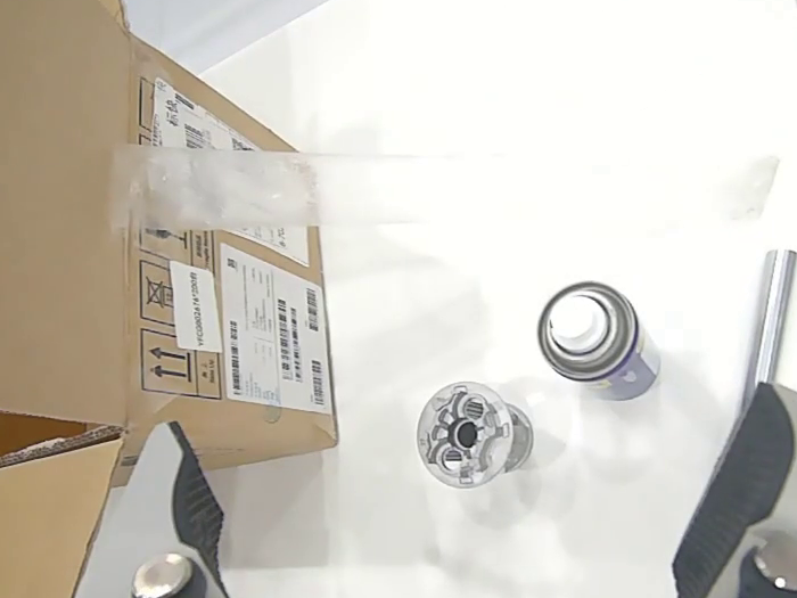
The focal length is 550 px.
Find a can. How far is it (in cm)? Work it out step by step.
Position in the image: (594, 342)
Edges: (553, 369), (639, 321)
Size in pixels = √((639 − 553)² + (369 − 321)²) = 98 px
Actual size ≈ 4.2 cm
Depth = focal length × actual size / size in pixels = 550 × 4.2 / 98 = 23.6 cm
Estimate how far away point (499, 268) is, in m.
0.36
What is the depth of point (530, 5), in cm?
37.2
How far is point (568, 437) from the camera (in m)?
0.33
